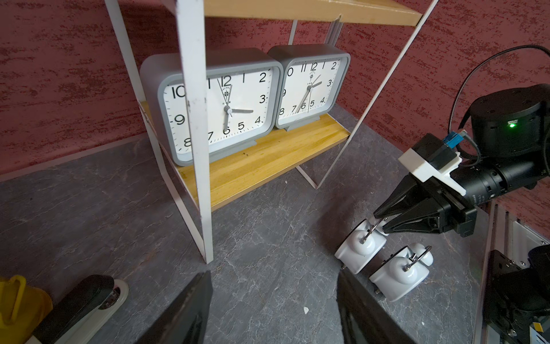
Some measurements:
What forward advance puts the fingertips level with the black-and-white stapler @ column 89, row 301? Give it in mm. A rough figure will do. Answer: 70
What vertical offset, in the gripper frame, lies between the black-and-white stapler @ column 89, row 301 and the gripper's approach axis? Give it in mm. A rough figure will do. Answer: down: 133
In the photo, does the black-and-white stapler @ column 89, row 301 appear to the left of the hand? Answer: Yes.
